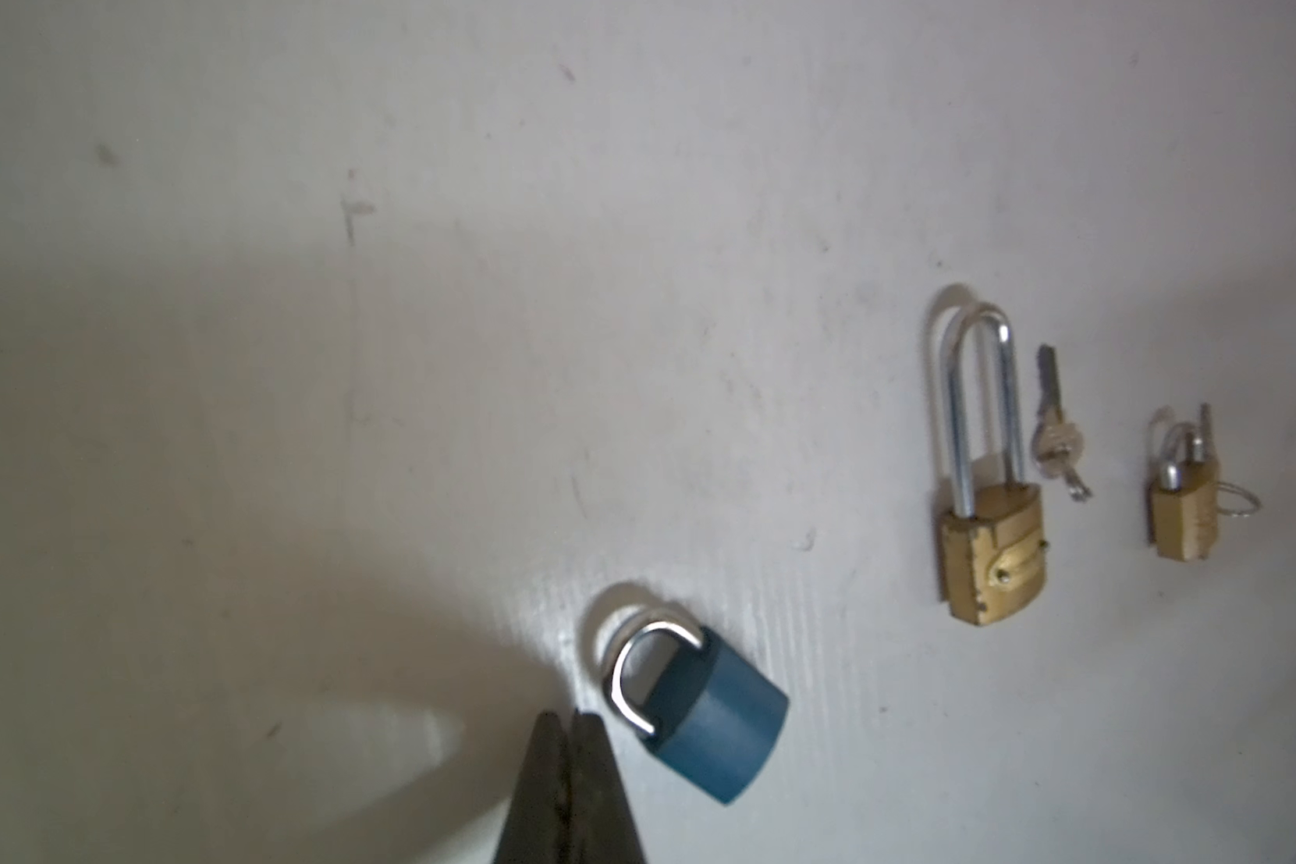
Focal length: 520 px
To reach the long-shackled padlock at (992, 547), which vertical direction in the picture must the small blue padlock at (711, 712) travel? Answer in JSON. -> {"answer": "up"}
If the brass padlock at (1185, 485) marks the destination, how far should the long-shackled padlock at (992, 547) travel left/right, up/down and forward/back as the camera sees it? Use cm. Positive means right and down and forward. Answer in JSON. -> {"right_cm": 10.1, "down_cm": -1.1, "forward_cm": 4.5}
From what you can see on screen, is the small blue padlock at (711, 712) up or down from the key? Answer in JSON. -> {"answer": "down"}
